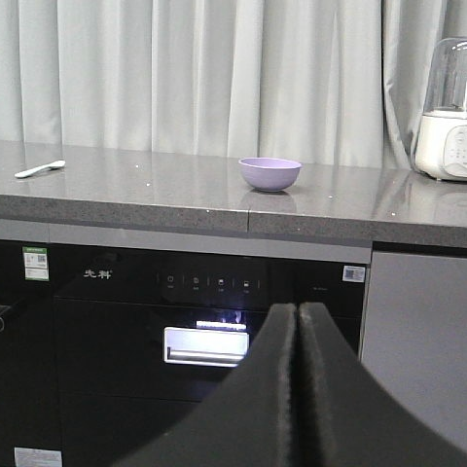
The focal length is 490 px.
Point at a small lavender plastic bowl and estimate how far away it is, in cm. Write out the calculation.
Position in the image: (268, 174)
Opposite edges: (241, 174), (298, 174)
Apparent size = 298 − 241 = 57 px
True size ≈ 11.7 cm
Distance from the camera = focal length × true size / apparent size = 490 × 11.7 / 57 = 100.6 cm
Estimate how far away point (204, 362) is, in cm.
96.6
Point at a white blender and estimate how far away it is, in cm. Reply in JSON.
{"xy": [462, 121], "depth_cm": 124.8}
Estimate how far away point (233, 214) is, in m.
0.864
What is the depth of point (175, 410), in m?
0.998
